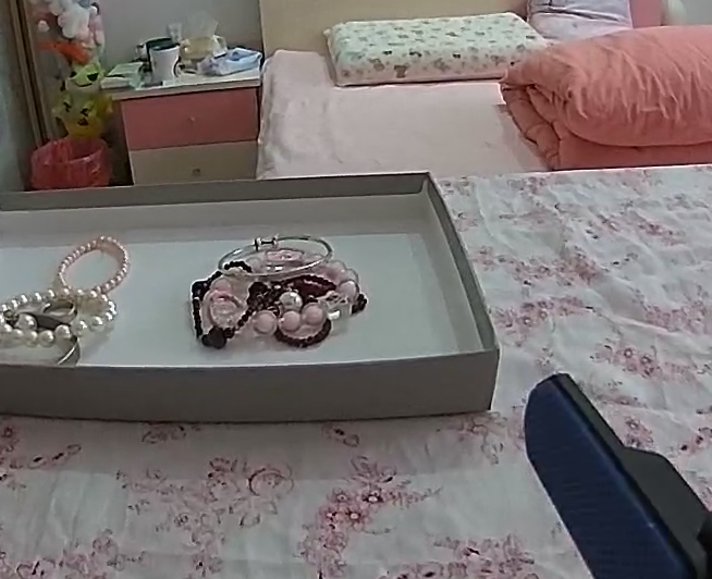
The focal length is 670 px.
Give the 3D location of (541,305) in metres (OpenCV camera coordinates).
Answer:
(0.106, 0.011, 0.374)

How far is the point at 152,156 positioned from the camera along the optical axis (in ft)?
6.703

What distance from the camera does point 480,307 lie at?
1.046 ft

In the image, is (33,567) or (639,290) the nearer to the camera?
(33,567)

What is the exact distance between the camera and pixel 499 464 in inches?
10.75

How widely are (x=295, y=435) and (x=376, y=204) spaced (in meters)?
0.211

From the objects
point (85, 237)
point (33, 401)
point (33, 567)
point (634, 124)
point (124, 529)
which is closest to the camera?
point (33, 567)

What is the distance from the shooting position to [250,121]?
200.6 cm

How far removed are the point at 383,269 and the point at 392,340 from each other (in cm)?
7.3

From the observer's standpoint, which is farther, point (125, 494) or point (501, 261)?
point (501, 261)

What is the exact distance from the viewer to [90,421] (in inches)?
11.64

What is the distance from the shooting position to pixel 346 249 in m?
0.434

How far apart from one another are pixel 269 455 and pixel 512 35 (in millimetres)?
1897

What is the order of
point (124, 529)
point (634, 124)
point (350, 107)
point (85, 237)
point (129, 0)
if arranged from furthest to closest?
1. point (129, 0)
2. point (350, 107)
3. point (634, 124)
4. point (85, 237)
5. point (124, 529)

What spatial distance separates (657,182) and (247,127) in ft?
5.463

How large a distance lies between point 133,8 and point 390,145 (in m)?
1.273

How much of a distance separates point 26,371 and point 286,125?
138.2cm

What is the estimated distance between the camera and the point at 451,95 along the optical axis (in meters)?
1.723

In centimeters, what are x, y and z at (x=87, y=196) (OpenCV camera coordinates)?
(-19.3, -6.5, 45.4)

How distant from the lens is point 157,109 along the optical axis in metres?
1.964

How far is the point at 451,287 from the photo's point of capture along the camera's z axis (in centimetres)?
37.9

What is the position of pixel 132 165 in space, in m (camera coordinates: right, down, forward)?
(-0.718, -0.392, 2.053)

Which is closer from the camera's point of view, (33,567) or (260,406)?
(33,567)
